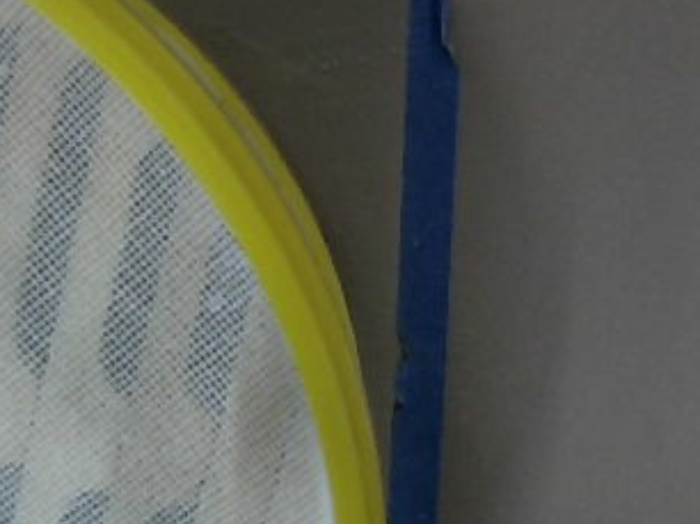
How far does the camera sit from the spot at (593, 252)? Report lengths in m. About 0.210 metres from the camera.
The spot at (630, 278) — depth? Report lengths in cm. I'd say 21.1 centimetres.
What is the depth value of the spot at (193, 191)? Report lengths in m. Somewhere near 0.174 metres.
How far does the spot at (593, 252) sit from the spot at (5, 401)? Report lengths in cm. I get 11.4 centimetres.
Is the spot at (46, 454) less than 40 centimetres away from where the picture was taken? Yes
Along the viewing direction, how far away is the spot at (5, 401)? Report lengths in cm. About 18.4 centimetres.
